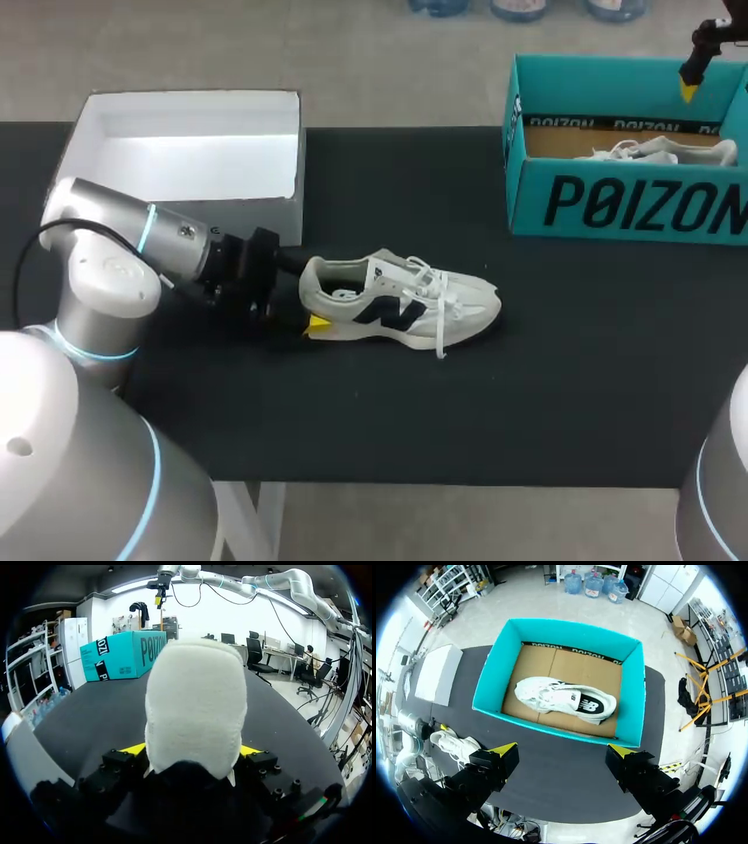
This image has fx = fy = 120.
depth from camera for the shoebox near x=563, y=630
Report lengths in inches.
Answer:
12.5 inches
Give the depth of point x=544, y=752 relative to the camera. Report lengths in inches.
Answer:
14.7 inches
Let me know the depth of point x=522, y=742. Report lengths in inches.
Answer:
14.9 inches
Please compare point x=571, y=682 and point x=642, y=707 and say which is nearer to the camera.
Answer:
point x=642, y=707
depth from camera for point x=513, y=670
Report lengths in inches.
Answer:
16.3 inches
